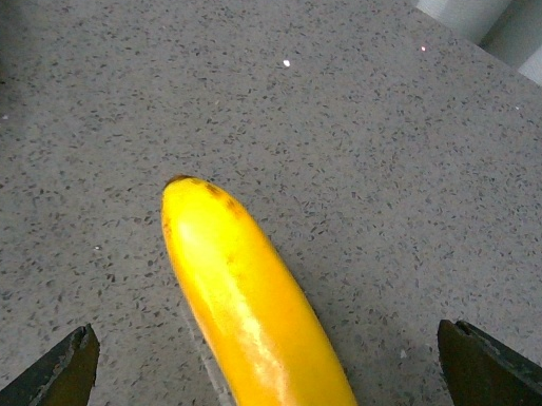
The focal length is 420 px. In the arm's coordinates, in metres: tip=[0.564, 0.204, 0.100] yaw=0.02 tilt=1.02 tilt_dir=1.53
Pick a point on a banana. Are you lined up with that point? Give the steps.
Banana: at (268, 344)
Where the gripper would land, going straight down: (238, 361)
Error right in the image ≈ 0.008 m
Error up in the image ≈ 0.005 m
Image right, in the arm's axes = (cos(yaw), sin(yaw)) = (cos(0.02), sin(0.02)) = (1.000, 0.020)
Image up, in the arm's axes = (-sin(yaw), cos(yaw)) = (-0.020, 1.000)
Move = error right · image right + error up · image up = 0.008 · (1.000, 0.020) + 0.005 · (-0.020, 1.000) = (0.008, 0.005) m
Goal = tip + move = (0.564, 0.204) + (0.008, 0.005) = (0.572, 0.209) m
Length of the move = √(0.008² + 0.005²) = 0.009 m
Lined up (within 0.02 m)? 0.009 < 0.02, so yes
